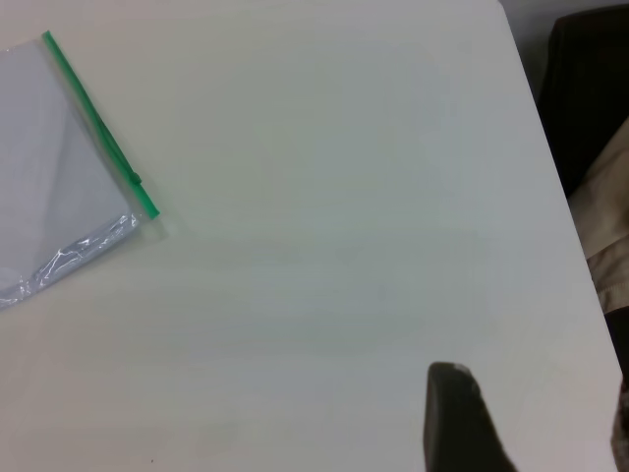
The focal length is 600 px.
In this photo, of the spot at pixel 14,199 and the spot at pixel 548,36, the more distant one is the spot at pixel 548,36.
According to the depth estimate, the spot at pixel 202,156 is 60 cm from the camera.
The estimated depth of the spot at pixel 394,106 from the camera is 63 cm.
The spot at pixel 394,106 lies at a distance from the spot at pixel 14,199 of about 39 cm.
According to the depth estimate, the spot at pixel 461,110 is 63 cm from the camera.
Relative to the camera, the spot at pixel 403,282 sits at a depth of 53 cm.
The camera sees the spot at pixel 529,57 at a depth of 91 cm.
